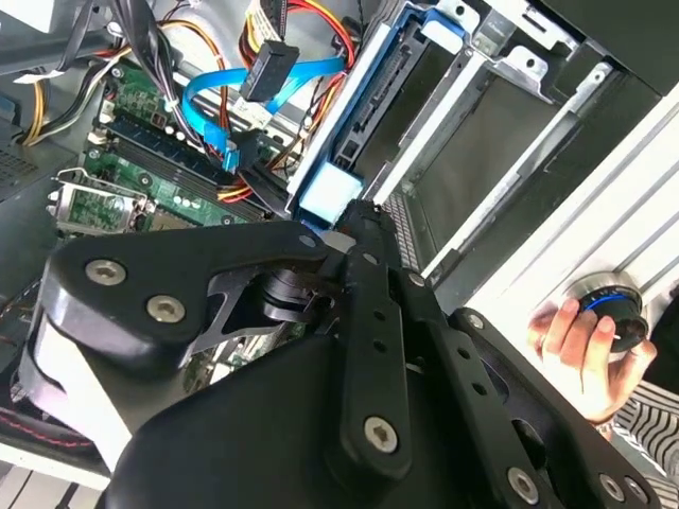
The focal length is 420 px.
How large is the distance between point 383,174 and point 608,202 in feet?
0.91

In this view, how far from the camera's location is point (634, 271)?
0.41 m

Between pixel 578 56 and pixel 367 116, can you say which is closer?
pixel 578 56

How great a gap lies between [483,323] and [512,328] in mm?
364

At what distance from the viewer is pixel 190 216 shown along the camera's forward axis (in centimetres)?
36.8

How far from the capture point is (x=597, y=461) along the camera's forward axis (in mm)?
83

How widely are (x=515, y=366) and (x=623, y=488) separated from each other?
3.2cm

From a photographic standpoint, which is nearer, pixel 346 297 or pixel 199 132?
pixel 346 297

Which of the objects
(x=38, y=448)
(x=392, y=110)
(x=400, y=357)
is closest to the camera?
(x=400, y=357)

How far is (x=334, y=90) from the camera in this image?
25.2 centimetres

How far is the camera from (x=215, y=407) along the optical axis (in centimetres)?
6.2

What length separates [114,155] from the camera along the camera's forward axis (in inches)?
13.38

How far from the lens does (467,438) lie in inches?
2.84

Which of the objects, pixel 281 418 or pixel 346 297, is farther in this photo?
pixel 346 297

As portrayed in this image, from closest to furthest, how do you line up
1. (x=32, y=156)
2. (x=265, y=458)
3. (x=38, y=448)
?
(x=265, y=458) < (x=38, y=448) < (x=32, y=156)

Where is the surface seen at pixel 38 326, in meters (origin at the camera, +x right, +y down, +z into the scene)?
(-0.050, 0.012, 0.070)

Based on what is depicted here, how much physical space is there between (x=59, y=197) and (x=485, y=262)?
0.32 meters

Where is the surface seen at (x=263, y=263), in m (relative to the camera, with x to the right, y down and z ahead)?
(-0.017, 0.003, 0.098)

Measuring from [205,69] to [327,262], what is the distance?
0.26 meters

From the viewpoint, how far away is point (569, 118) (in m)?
0.17

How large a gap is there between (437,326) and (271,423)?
0.05 metres

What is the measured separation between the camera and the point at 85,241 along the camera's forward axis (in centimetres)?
7.5

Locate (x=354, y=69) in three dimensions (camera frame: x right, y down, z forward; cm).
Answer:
(0.8, -8.0, 18.3)
